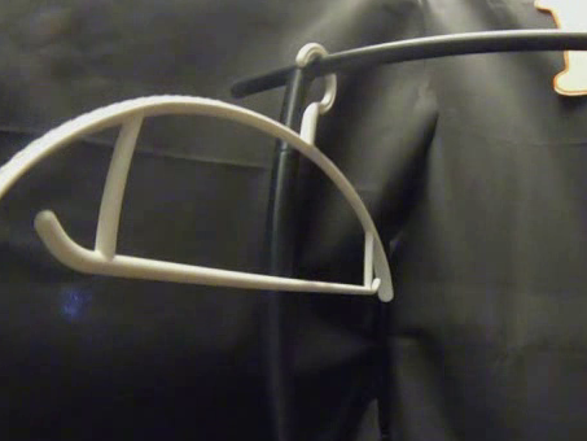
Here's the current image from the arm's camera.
Query: Distance from camera: which is greater, the curved black metal rail at (543, 44) or the spot at (385, 160)?
Result: the spot at (385, 160)
Query: Report the point-to-point distance between the curved black metal rail at (543, 44) and the spot at (550, 126).
Result: ~42.2 cm
Query: Estimate how far from the lens the spot at (550, 126) is.
Result: ~54.3 cm
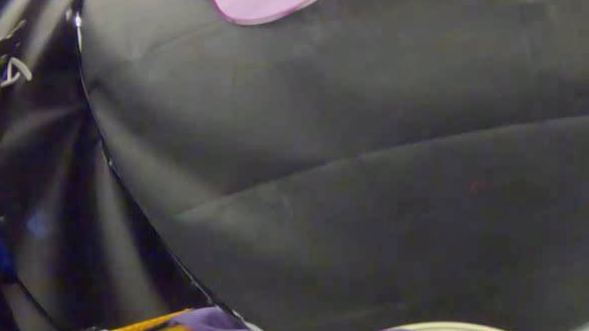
Query: Report the point-to-point distance between the spot at (320, 143) and the spot at (322, 146).
Result: ~0.6 cm
Query: Estimate how far from the lens the spot at (320, 143) is.
Result: ~51.2 cm
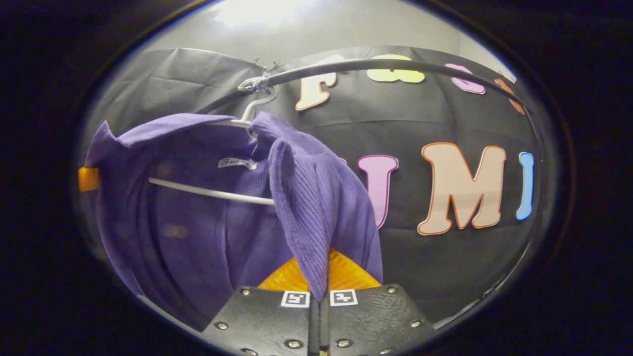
Query: Report the point-to-point distance between the spot at (419, 265) and the spot at (353, 158).
Result: ~45.4 cm
Query: Estimate how far from the lens the spot at (339, 265) is.
Result: ~10.1 cm
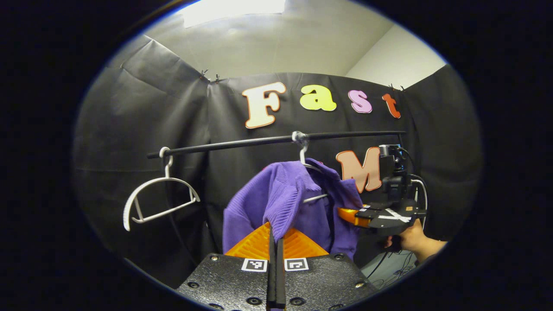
Query: Report the point-to-point distance between the spot at (307, 88) and the spot at (189, 68).
Result: ~74.4 cm
Query: Estimate how far from the lens the spot at (286, 232) is.
Result: ~10.7 cm
